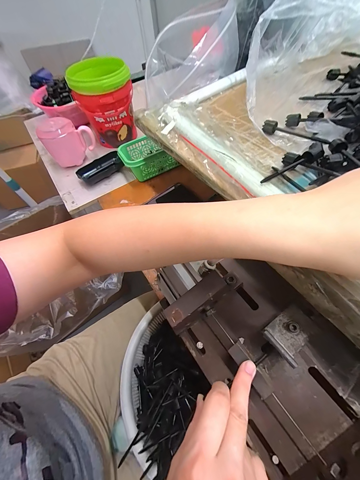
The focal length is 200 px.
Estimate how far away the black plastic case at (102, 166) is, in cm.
46.6
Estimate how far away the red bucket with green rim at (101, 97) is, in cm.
49.6
